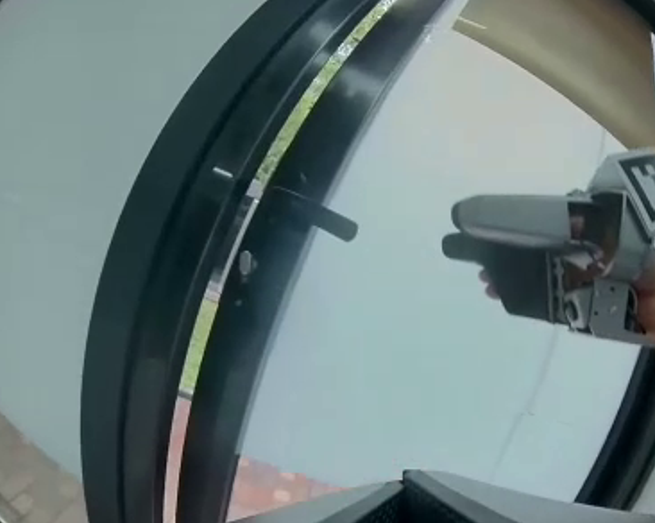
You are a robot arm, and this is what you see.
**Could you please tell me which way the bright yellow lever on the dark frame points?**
The lever is black, and points right.

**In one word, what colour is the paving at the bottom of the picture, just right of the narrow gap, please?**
Red.

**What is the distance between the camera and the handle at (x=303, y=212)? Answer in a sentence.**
The camera is separated from the handle at (x=303, y=212) by 34.3cm.

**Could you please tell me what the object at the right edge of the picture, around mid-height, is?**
It is a grey and black gripper device, with part of a hand visible behind it.

